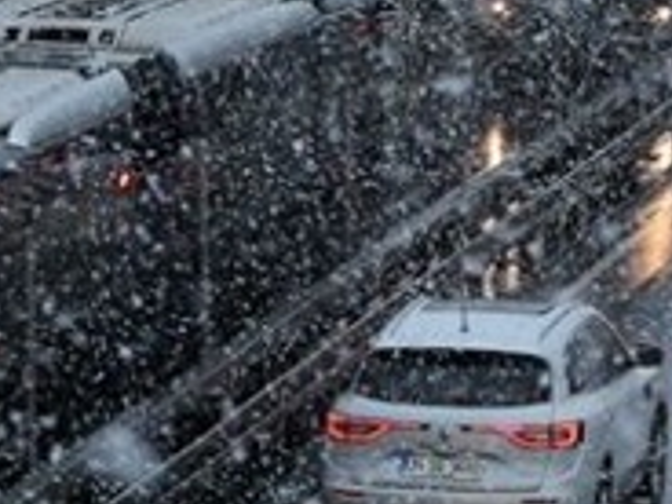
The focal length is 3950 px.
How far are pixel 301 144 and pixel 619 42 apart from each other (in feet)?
54.1

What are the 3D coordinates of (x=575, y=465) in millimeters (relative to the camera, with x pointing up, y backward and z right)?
(-1229, -23003, 1374)

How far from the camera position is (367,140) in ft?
107

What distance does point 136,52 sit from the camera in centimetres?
2677

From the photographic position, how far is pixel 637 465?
2459 centimetres

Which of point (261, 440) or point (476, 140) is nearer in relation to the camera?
point (261, 440)

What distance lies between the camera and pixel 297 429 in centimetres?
2698

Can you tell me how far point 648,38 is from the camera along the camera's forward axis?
46.4m

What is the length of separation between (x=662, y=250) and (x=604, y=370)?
10636mm

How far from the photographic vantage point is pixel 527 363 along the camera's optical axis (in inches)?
912

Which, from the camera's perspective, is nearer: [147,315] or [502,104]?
[147,315]

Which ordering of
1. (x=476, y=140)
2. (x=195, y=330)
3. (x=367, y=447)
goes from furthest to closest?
(x=476, y=140), (x=195, y=330), (x=367, y=447)

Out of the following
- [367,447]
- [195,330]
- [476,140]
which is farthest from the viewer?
[476,140]

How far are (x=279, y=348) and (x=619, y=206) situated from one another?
8760mm

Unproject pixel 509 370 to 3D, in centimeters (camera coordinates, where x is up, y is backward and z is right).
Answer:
(-69, -2323, 101)

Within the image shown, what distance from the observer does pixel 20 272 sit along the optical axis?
23181mm

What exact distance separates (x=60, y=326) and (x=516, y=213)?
33.7 ft

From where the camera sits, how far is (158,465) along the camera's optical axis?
25.0 meters

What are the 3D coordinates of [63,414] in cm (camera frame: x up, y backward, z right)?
(-100, -2426, -167)

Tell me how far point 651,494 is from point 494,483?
7.89 feet

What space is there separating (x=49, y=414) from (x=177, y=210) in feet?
10.7

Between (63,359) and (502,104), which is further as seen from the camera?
(502,104)

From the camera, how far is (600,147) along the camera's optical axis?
37779 millimetres
